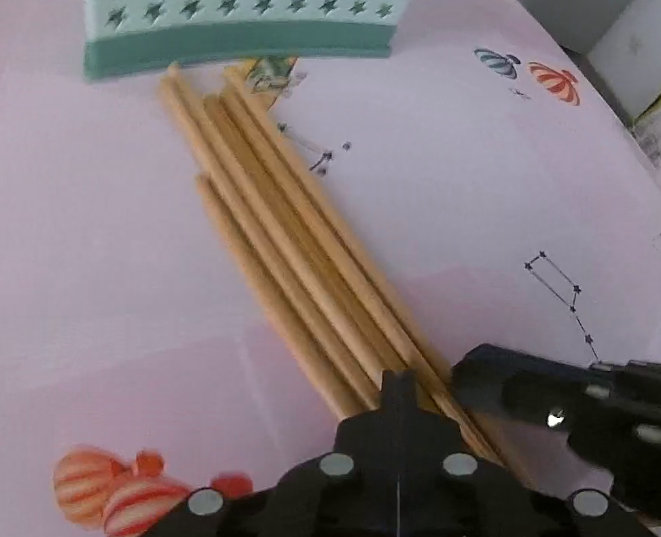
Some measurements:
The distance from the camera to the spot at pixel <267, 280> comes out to 14.1 cm.
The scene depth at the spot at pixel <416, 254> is 16.6 cm.
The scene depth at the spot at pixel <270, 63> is 20.5 cm.
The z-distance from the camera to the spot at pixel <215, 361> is 12.4 cm.
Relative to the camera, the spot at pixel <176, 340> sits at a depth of 12.4 cm.
